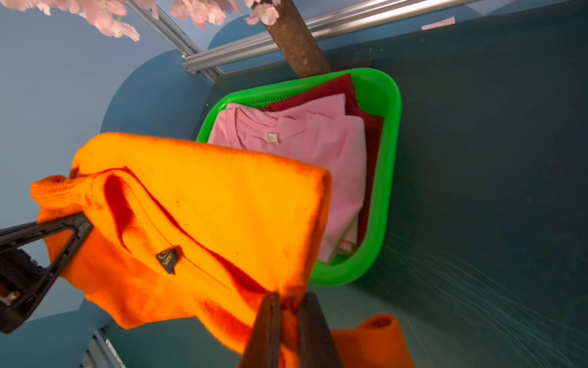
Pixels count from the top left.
Query: In this image, which is closer: pixel [19, 306] or the dark red folded tee at [330, 90]?
Result: Pixel [19, 306] sits closer.
Query: Distance of pixel [499, 250] relative to pixel [480, 30] in centimeters? Roughly is fine.
Result: Around 30 centimeters, point to point.
Query: Which one's nearer, pixel [464, 170] or pixel [40, 294]?
Result: Pixel [40, 294] is in front.
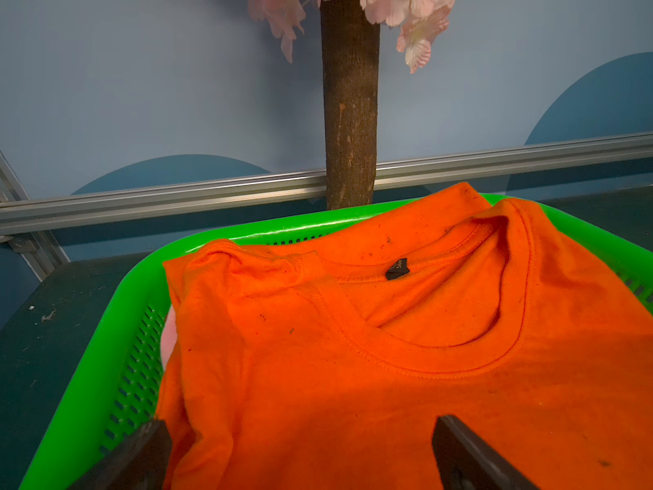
Query: In this image, which is closer: pixel [440, 424] or the orange shirt at [382, 382]?
Result: Pixel [440, 424] sits closer.
Query: Distance of the orange shirt at [382, 382] relative to pixel [440, 424] in centimeters? Roughly is fine.
Result: Around 7 centimeters, point to point.
Query: Which one's nearer, pixel [193, 332] or pixel [126, 47]?
Result: Pixel [193, 332] is in front.
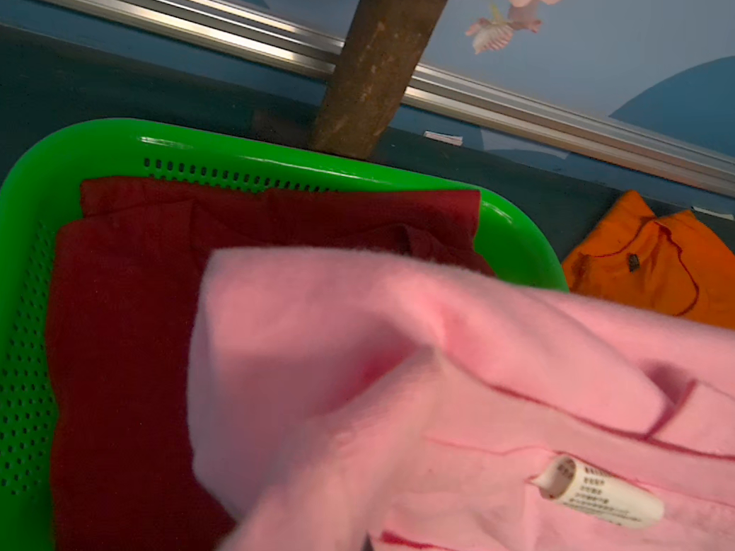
Query: In this image, which is closer: pixel [587, 474] or pixel [537, 201]?
Result: Pixel [587, 474] sits closer.
Query: Distance of pixel [537, 201] relative to pixel [634, 176] in centimeters? Roughly is fine.
Result: Around 16 centimeters, point to point.
Query: Which one's nearer, pixel [35, 149] or pixel [634, 176]?
Result: Pixel [35, 149] is in front.
